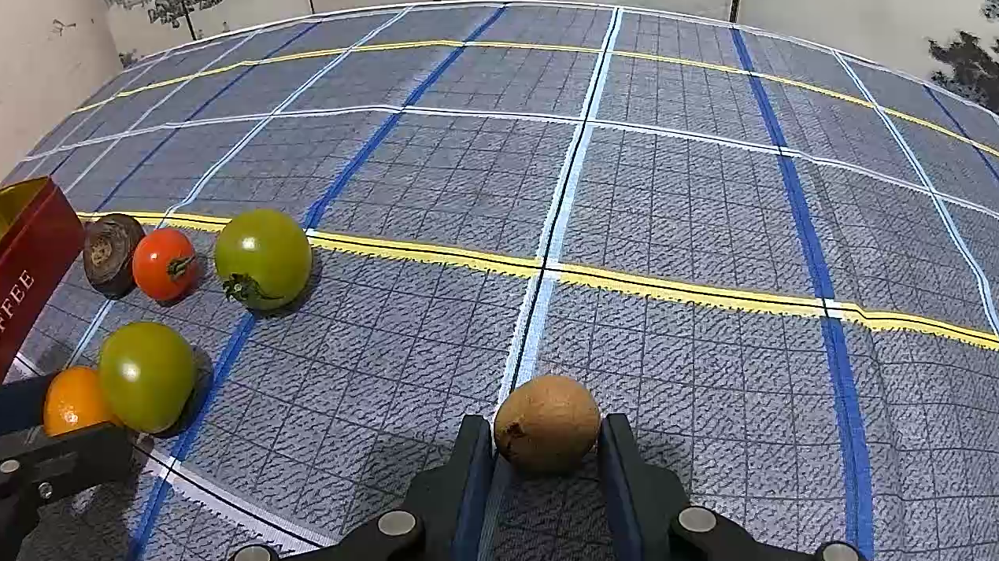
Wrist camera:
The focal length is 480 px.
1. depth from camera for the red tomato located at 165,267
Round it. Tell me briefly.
The estimated depth of the red tomato located at 165,267 from the camera is 15 cm.
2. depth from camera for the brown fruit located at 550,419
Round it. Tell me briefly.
The estimated depth of the brown fruit located at 550,419 from the camera is 11 cm.
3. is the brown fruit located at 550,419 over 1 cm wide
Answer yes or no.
yes
